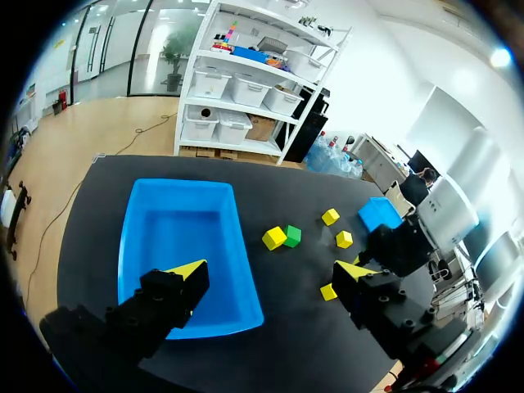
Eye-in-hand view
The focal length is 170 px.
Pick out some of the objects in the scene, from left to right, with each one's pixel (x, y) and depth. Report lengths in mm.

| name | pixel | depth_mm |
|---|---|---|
| large blue plastic tray | [169, 223] | 265 |
| cardboard box | [186, 151] | 1417 |
| white plastic storage box | [196, 127] | 1273 |
| white plastic storage box | [211, 82] | 1046 |
| white plastic storage box | [233, 127] | 1392 |
| white plastic storage box | [249, 90] | 1179 |
| cardboard box | [263, 127] | 1641 |
| yellow cube | [274, 237] | 310 |
| white plastic storage box | [282, 101] | 1341 |
| green cube | [293, 234] | 333 |
| white plastic storage box | [301, 65] | 1105 |
| plastic water bottle | [317, 153] | 1918 |
| yellow cube | [327, 292] | 282 |
| plastic water bottle | [327, 164] | 1810 |
| yellow cube | [331, 215] | 422 |
| yellow cube | [344, 238] | 386 |
| blue shallow box | [377, 211] | 472 |

